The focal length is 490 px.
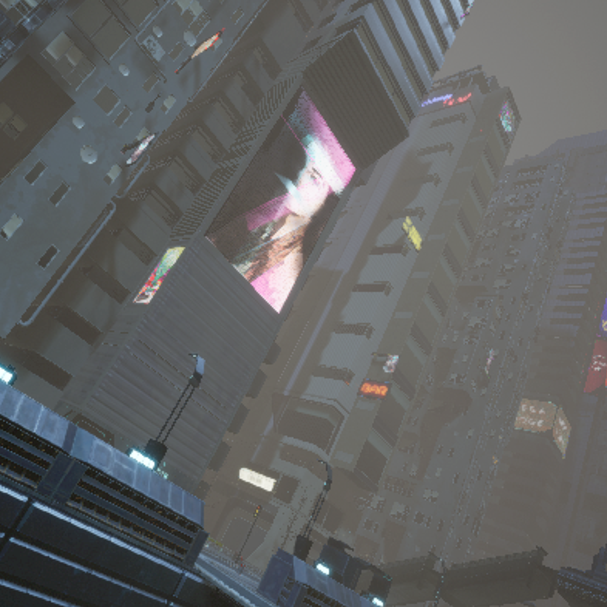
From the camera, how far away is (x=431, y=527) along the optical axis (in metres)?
60.5

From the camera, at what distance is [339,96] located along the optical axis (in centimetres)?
3726

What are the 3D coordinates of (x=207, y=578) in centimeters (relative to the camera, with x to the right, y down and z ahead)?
(-325, 923, 1612)

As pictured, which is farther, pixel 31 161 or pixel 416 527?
pixel 416 527

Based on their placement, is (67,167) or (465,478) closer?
(67,167)

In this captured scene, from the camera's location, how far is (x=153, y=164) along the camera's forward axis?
3357 centimetres

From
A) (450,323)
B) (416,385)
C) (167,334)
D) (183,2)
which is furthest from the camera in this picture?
(450,323)

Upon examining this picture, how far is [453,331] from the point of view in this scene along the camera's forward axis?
72.8 meters

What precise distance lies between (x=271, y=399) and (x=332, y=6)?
39.7 m

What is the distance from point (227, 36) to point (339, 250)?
1540 inches

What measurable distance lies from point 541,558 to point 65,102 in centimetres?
4055

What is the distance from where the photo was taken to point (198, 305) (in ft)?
95.7

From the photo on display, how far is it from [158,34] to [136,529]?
2689 centimetres

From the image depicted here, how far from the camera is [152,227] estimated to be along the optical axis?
98.6 ft

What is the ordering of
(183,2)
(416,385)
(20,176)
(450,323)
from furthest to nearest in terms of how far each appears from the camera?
1. (450,323)
2. (416,385)
3. (183,2)
4. (20,176)

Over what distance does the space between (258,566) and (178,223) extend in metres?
33.1

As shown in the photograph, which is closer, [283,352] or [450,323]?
[283,352]

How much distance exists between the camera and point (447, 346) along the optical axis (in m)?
71.7

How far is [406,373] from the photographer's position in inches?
2293

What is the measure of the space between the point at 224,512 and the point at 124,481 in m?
40.8

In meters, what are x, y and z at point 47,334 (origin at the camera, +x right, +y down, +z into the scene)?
(-13.97, 1.69, 25.21)

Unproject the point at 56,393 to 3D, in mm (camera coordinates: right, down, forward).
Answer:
(-13673, 4968, 25618)

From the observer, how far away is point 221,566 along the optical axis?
77.2 feet
